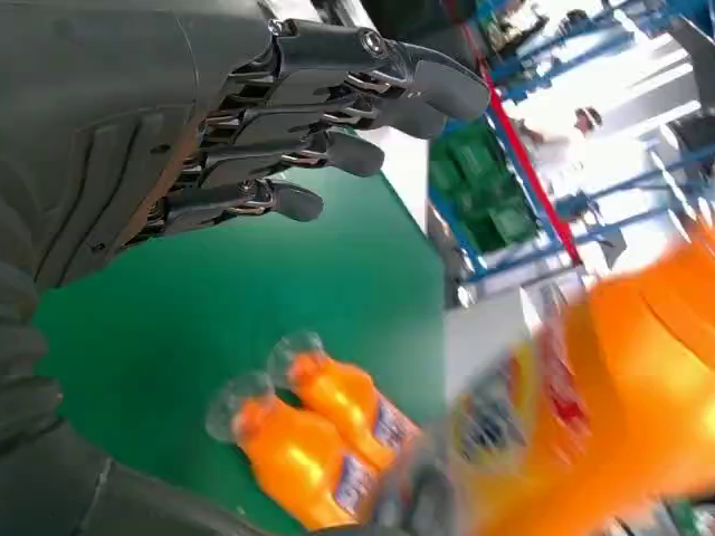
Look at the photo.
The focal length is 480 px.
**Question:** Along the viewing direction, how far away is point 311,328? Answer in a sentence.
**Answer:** From the look of it, point 311,328 is 0.557 m from the camera.

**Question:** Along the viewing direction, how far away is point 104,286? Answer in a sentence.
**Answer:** From the look of it, point 104,286 is 0.355 m from the camera.

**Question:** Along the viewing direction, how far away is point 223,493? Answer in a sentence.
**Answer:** From the look of it, point 223,493 is 0.384 m from the camera.

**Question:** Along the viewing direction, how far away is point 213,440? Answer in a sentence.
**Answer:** From the look of it, point 213,440 is 0.394 m from the camera.

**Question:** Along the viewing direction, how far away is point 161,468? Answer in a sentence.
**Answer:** From the look of it, point 161,468 is 0.346 m from the camera.

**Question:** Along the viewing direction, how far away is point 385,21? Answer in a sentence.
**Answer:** From the look of it, point 385,21 is 1.774 m from the camera.

